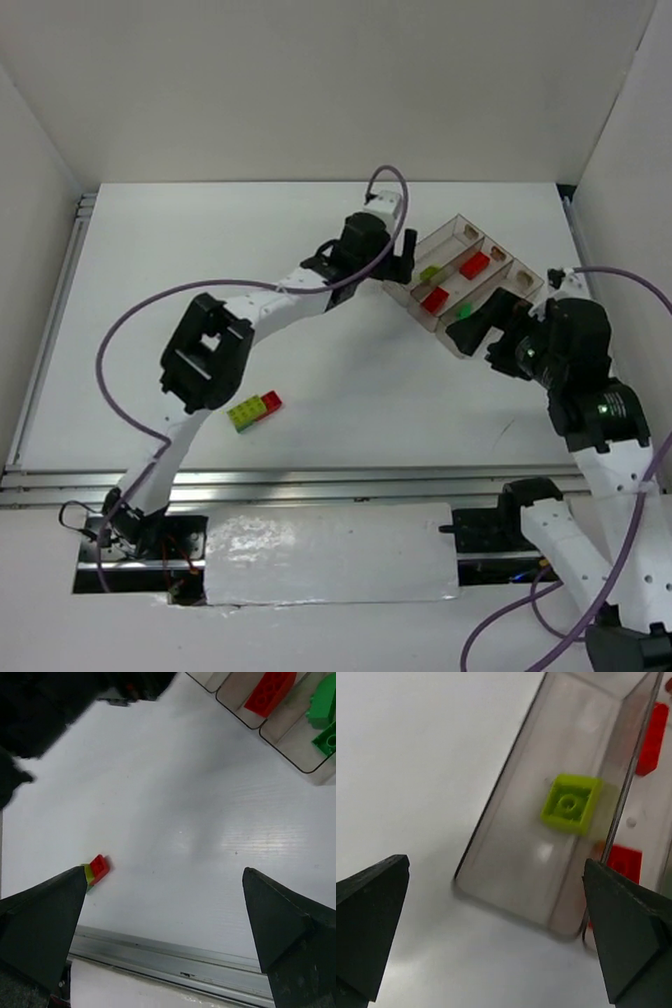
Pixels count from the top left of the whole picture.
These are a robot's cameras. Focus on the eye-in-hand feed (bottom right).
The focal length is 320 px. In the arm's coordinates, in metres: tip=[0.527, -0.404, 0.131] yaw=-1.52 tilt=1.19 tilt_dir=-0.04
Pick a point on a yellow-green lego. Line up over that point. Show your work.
Yellow-green lego: pixel (572, 802)
Spot straight below the gripper: (473, 888)
Offset right in the picture ~ 0.069 m
Offset up in the picture ~ 0.064 m
Picture right, in the arm's axes = (cos(yaw), sin(yaw)) = (cos(-1.52), sin(-1.52)) = (0.051, -0.999)
Picture up, in the arm's axes = (-sin(yaw), cos(yaw)) = (0.999, 0.051)
Move = offset right * picture right + offset up * picture up = 0.069 * (0.051, -0.999) + 0.064 * (0.999, 0.051) = (0.067, -0.066) m
Goal = tip + move = (0.527, -0.404) + (0.067, -0.066) = (0.594, -0.470) m
Distance to move = sqrt(0.067**2 + (-0.066)**2) = 0.094 m
Lined up before the move (within 0.02 m)? 0.094 >= 0.02, so no
